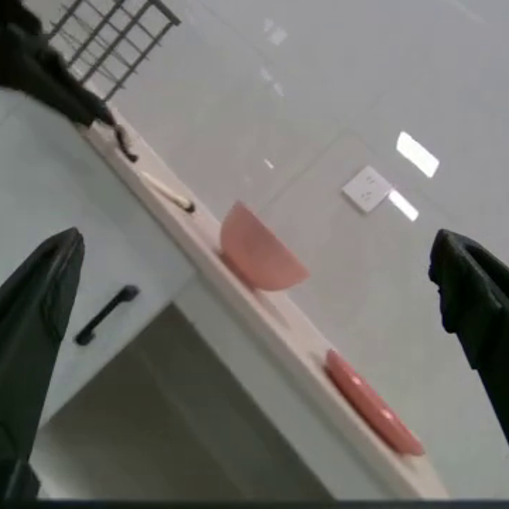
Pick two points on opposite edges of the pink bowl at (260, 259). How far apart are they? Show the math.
Actual size: about 12.5 cm
Opposite edges: (224, 223), (288, 287)
Size in pixels = sqrt((288 - 224)^2 + (287 - 223)^2) = 91 px
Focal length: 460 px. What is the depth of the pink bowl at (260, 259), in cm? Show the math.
Depth = focal length * actual size / size in pixels = 460 * 12.5 / 91 = 63.2 cm
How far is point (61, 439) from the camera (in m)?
0.671
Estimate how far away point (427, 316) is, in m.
1.026
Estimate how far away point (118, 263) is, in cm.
60.5
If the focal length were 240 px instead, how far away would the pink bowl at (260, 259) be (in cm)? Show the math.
Depth = focal length * actual size / size in pixels = 240 * 12.5 / 91 = 33.0 cm
